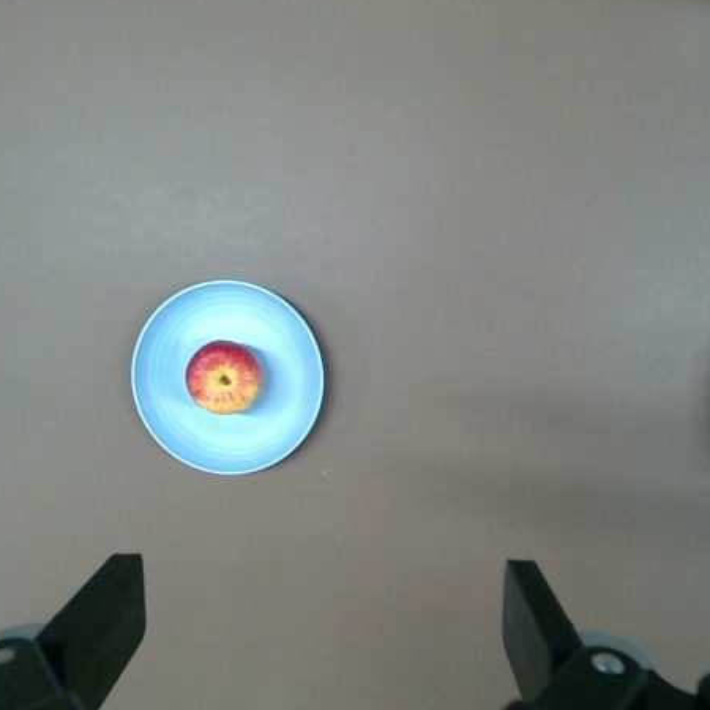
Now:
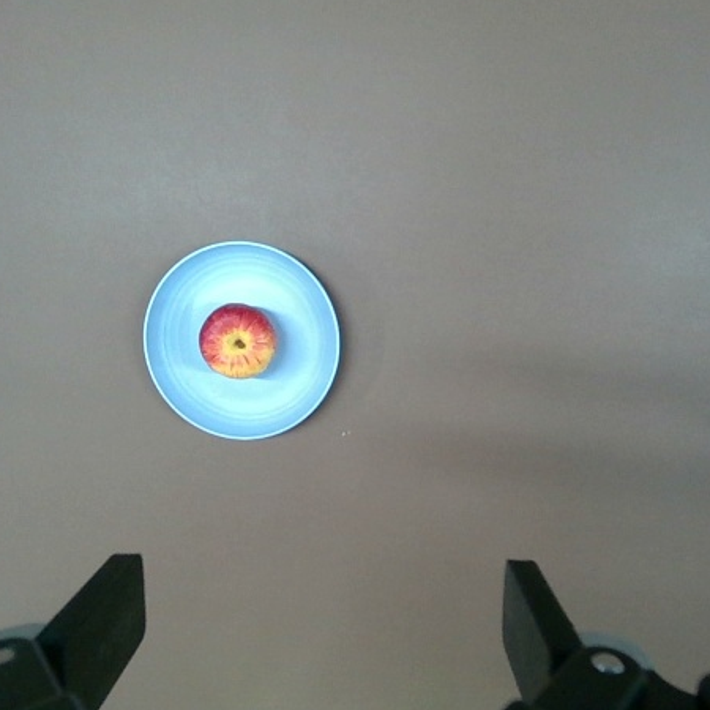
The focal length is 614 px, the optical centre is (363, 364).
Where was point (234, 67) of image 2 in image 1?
[233, 114]
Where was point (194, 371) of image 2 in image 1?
[180, 405]
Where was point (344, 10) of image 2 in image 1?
[341, 65]
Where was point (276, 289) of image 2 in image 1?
[264, 328]
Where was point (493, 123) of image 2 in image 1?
[479, 178]
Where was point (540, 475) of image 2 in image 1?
[517, 521]
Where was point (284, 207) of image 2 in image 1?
[275, 249]
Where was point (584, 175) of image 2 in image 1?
[566, 230]
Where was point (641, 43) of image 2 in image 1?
[621, 108]
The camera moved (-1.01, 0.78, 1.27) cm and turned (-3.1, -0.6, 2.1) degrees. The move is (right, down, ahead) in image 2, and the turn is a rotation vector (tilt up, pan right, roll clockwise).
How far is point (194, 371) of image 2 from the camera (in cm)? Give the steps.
In image 1: (180, 405)
Lens distortion: small
Without the rotation = (180, 405) rotated by (3.1, 0.6, -2.1) degrees = (188, 378)
Disparity in y = 378 − 371 = 7 px, too small to triangulate
Depth by eye ≈ 63.5 cm
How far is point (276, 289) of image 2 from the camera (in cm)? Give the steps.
In image 1: (264, 328)
Lens distortion: small
Without the rotation = (264, 328) rotated by (3.1, 0.6, -2.1) degrees = (268, 298)
Disparity in y = 298 − 289 = 9 px, too small to triangulate
Depth by eye ≈ 61.7 cm
